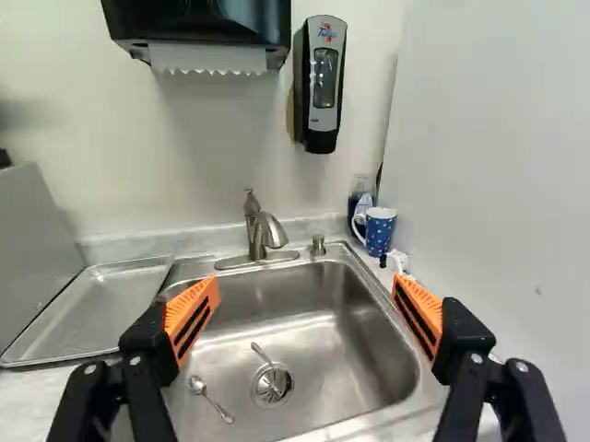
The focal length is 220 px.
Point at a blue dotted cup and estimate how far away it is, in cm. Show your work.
Pixel: (380, 218)
Opposite edges: (367, 251), (376, 207)
Apparent size = √((376 − 367)² + (251 − 207)²) = 45 px
Real size ≈ 14.1 cm
Depth = focal length × real size ÷ apparent size = 220 × 14.1 ÷ 45 = 68.9 cm
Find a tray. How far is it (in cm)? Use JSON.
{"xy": [83, 324], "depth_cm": 46.7}
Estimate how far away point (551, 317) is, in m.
0.312
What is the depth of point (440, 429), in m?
0.078
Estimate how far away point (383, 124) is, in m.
0.696
